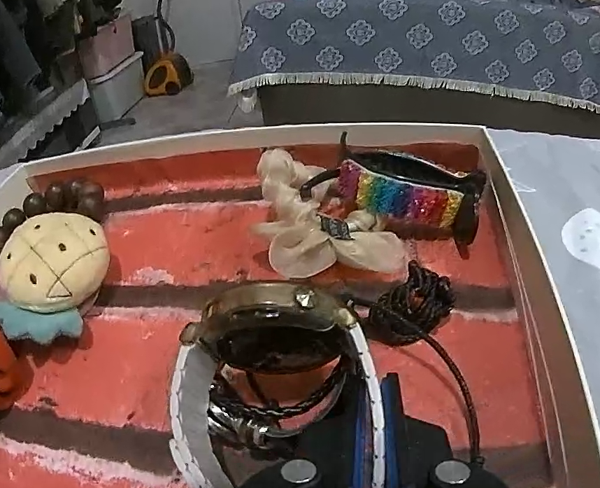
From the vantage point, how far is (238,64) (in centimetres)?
128.9

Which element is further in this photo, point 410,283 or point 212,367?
point 410,283

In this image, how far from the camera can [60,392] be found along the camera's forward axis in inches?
6.42

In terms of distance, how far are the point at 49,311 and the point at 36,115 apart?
2158 millimetres

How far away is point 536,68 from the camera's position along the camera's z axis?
47.71 inches

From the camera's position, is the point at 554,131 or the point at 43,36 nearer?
the point at 554,131

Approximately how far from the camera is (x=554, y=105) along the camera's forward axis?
128.4 centimetres

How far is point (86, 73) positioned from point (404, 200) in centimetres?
282.2

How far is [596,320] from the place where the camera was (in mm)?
149

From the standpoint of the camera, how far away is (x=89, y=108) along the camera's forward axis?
7.601 ft

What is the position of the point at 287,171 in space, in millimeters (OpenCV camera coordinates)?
(-6, -34, 199)

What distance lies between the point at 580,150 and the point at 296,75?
118.1 cm

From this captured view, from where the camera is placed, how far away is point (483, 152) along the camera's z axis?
222 millimetres

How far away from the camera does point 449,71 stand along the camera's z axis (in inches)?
49.96

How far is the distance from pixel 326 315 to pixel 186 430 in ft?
0.160

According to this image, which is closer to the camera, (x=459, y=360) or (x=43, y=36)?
(x=459, y=360)

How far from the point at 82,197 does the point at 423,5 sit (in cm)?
123.4

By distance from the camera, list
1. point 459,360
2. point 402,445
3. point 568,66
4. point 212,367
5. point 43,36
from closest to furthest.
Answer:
point 402,445 < point 212,367 < point 459,360 < point 568,66 < point 43,36

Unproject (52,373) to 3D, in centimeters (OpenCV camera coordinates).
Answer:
(-11.8, 5.6, 17.2)

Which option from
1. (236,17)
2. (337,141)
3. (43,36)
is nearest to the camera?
(337,141)

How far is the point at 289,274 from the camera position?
17.0 centimetres

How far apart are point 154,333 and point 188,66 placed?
126.09 inches

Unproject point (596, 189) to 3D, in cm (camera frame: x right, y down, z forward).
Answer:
(18.1, -3.8, 22.0)
